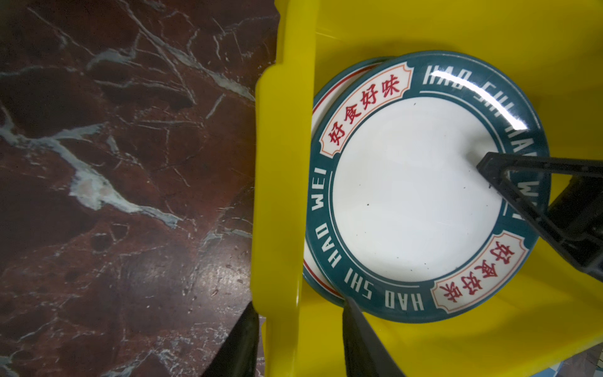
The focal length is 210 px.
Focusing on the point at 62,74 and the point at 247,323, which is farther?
the point at 62,74

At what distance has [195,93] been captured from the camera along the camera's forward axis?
0.151 m

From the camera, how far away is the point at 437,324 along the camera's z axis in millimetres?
170

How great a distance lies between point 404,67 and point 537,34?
3.54 inches

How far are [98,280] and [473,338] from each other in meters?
0.279

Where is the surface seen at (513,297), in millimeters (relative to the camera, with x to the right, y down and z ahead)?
(194, 94, 193)

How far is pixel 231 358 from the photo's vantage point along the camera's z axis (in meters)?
0.063

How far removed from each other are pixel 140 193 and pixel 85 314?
0.087 m

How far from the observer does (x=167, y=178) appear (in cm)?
15.2

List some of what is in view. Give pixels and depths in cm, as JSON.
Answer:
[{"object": "teal-rimmed round lettered plate", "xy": [415, 195], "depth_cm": 18.2}]

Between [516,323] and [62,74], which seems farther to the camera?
[516,323]

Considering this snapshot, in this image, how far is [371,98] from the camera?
15.8 cm

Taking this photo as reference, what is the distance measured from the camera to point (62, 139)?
132 mm

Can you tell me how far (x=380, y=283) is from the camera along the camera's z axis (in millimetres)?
172

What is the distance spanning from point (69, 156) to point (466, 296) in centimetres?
30.1

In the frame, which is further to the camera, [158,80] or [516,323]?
[516,323]

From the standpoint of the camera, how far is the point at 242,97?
0.529 ft

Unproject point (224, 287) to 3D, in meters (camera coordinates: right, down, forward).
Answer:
(-0.064, 0.077, 0.175)
